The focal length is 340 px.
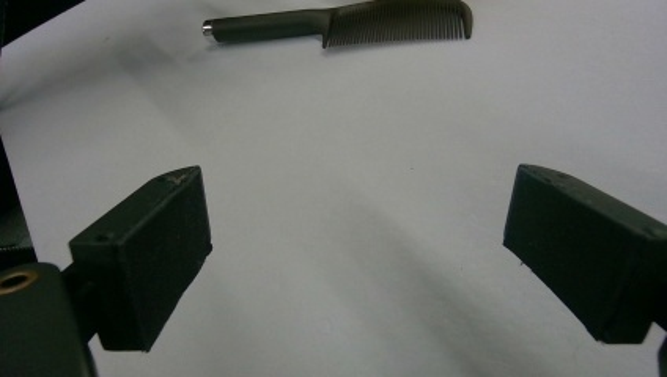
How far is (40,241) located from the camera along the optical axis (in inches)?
8.72

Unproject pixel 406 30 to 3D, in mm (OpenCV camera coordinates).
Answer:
(53, -114, 246)

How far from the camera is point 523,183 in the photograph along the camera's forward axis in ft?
0.287

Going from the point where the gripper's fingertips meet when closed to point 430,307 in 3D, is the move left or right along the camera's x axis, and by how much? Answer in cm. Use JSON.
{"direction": "right", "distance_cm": 3.1}

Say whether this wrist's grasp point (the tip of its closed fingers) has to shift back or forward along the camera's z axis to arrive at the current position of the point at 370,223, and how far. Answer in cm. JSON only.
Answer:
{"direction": "forward", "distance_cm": 5.7}

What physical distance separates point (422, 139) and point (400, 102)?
0.110 ft

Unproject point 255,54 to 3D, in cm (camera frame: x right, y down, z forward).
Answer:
(-6.5, -11.2, 28.6)

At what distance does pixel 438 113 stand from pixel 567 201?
133 mm

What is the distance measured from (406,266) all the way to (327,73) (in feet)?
0.512

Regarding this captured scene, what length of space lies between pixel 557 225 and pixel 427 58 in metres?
0.180

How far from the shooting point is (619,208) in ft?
0.229

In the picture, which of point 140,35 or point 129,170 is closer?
point 129,170

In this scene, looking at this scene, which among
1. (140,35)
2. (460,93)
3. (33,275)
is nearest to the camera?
(33,275)

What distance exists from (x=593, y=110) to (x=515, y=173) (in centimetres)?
5.8

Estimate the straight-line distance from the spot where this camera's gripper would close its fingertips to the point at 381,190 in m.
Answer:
0.068

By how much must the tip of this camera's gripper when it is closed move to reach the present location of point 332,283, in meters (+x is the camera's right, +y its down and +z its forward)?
(-0.009, 0.037, 0.044)

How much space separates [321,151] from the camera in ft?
0.672

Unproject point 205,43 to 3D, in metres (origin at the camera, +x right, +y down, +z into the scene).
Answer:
(-0.119, -0.136, 0.318)

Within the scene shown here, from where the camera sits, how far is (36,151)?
284mm

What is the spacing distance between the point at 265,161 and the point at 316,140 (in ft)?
0.113

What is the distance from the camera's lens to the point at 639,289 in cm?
6.3

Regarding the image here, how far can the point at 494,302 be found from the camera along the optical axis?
0.135 meters

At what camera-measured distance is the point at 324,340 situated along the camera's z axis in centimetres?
14.3

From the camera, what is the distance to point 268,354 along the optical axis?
145 millimetres

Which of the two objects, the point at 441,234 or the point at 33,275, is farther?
the point at 441,234

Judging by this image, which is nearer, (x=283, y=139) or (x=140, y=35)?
(x=283, y=139)

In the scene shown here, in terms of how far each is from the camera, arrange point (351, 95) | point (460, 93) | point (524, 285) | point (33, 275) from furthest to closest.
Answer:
1. point (351, 95)
2. point (460, 93)
3. point (524, 285)
4. point (33, 275)
